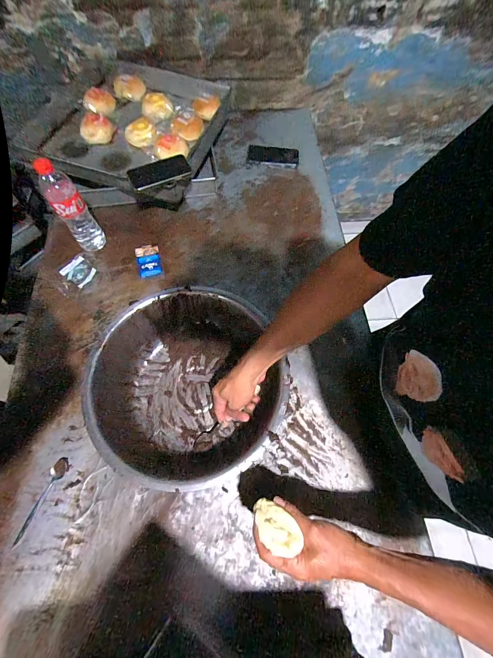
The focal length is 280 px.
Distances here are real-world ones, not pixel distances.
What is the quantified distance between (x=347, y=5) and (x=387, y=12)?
0.149 m

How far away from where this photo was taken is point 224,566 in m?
0.468

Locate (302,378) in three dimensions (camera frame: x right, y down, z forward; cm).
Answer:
(12.2, 10.6, 59.7)

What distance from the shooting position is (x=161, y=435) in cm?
54.3

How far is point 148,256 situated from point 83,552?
0.610 meters

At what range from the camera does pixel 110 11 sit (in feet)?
2.395

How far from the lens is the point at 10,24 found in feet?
2.416

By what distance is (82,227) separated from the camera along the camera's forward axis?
69.4 cm

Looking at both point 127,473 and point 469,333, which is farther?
point 127,473

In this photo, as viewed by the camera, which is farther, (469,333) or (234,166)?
(234,166)

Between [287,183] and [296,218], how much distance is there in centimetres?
11.9

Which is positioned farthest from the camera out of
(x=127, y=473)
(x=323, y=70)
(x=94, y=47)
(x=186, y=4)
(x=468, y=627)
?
(x=323, y=70)

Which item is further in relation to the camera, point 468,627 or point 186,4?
point 186,4

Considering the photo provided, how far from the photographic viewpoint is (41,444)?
1.743 ft

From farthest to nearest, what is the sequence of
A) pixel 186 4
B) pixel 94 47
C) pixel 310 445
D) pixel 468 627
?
pixel 94 47
pixel 186 4
pixel 310 445
pixel 468 627

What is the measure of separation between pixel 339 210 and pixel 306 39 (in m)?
0.566

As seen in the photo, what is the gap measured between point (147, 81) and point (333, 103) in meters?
0.674

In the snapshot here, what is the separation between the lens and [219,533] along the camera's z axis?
48.8 cm

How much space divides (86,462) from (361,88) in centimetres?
148.3

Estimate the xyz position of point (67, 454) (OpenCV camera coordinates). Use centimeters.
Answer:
(-34.3, 24.1, 52.9)

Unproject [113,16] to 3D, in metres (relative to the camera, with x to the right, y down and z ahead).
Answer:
(-0.357, -0.839, 0.740)

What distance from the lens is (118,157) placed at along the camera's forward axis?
0.780m

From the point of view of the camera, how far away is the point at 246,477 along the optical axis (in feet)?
1.733
